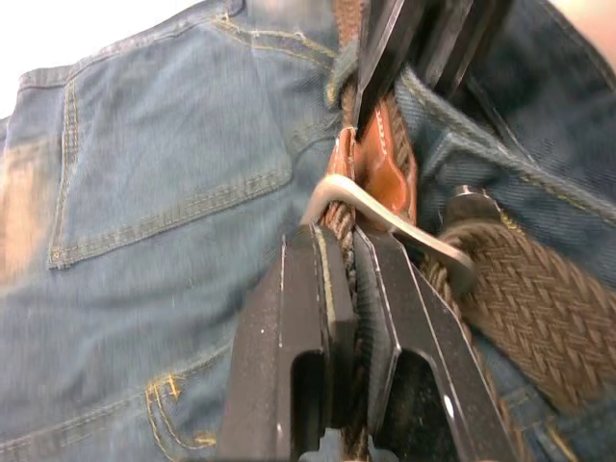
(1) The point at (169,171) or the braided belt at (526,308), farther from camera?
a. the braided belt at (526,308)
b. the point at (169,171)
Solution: b.
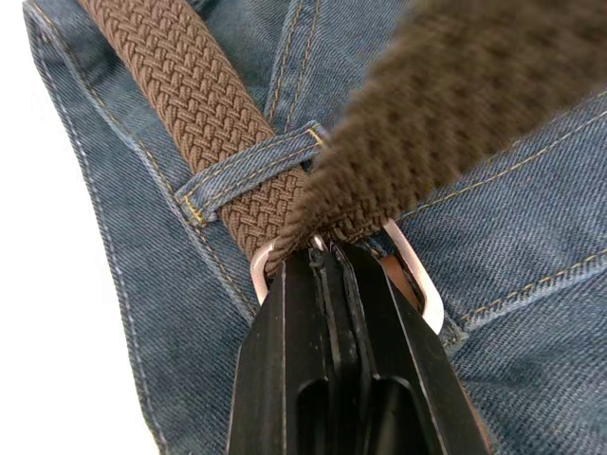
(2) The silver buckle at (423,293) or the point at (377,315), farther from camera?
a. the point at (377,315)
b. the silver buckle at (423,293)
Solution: b.
